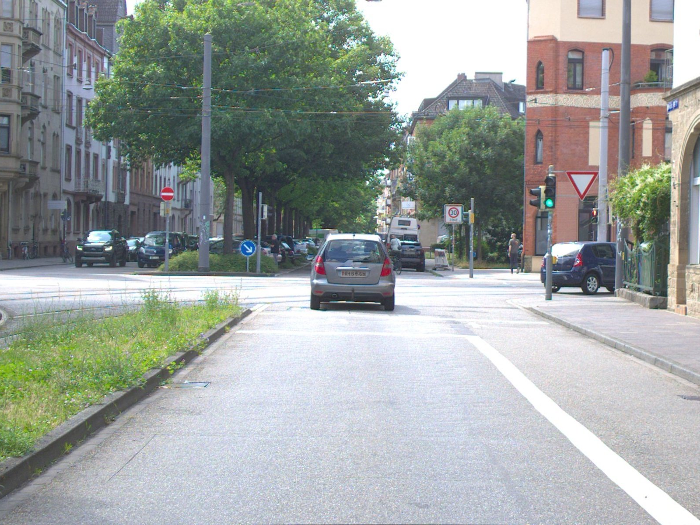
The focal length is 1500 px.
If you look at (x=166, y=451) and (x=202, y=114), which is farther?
(x=202, y=114)

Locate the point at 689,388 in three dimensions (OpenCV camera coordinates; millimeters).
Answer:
(3750, 1385, 16523)

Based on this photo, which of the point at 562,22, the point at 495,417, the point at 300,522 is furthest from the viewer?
the point at 562,22

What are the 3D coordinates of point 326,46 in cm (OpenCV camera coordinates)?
(-105, -952, 6632)

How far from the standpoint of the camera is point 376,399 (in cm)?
1412

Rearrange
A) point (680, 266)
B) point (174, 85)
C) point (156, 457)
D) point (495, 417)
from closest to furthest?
point (156, 457)
point (495, 417)
point (680, 266)
point (174, 85)

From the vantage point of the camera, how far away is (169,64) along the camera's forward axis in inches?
2448

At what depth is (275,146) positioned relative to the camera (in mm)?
69213

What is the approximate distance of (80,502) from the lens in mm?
8566

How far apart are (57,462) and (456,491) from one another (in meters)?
2.75

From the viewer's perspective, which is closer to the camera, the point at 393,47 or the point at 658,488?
the point at 658,488

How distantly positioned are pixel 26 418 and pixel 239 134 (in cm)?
5120

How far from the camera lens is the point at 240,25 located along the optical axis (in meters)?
63.3

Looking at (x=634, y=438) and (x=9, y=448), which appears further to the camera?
(x=634, y=438)

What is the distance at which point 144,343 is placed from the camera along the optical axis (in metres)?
18.5

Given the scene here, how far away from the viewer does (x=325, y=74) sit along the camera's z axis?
228ft

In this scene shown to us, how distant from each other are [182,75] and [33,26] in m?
19.5

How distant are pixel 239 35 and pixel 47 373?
5022 centimetres

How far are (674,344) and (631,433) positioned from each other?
9.84 meters

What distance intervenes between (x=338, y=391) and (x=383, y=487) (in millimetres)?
5697

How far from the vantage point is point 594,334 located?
25.1m

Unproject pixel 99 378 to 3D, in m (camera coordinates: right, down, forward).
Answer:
(-2.33, 1.07, 14.00)

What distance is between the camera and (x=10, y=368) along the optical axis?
14.5 meters
